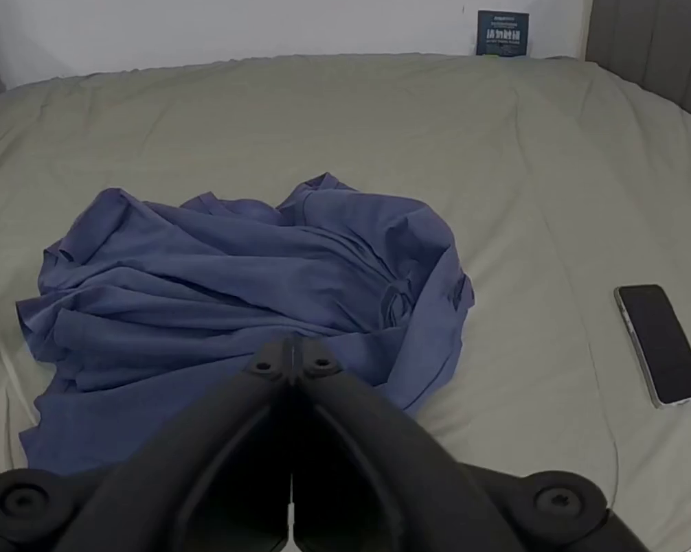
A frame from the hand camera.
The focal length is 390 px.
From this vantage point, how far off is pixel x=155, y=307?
12.2 inches.

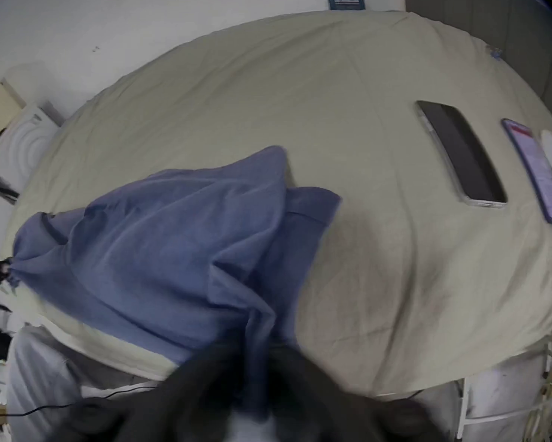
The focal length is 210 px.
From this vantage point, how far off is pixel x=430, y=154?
6.6 inches.

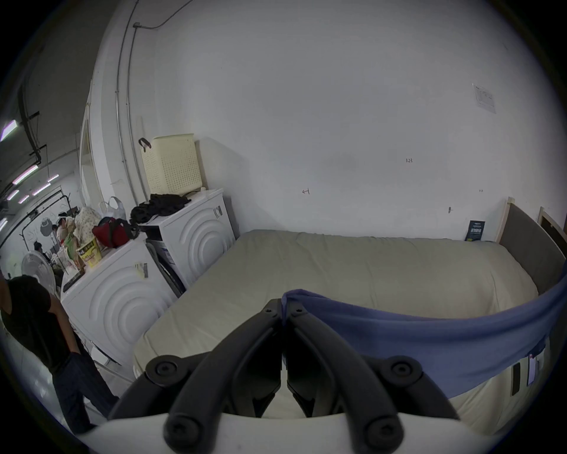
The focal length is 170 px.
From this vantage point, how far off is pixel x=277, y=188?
44.5 inches.

